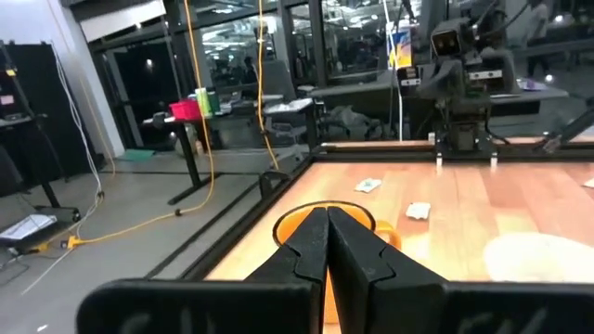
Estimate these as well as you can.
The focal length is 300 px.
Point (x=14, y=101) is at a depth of 2.54 m.
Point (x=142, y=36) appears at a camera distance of 4.16 m.
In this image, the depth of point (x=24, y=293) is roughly 1.92 m.
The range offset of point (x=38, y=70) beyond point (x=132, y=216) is 0.65 m.
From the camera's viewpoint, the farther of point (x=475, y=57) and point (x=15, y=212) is point (x=15, y=212).
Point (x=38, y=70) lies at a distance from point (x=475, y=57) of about 4.57 m.
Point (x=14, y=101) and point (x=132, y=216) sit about 1.36 m from each other.
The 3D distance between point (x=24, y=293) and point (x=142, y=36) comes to 3.51 m.
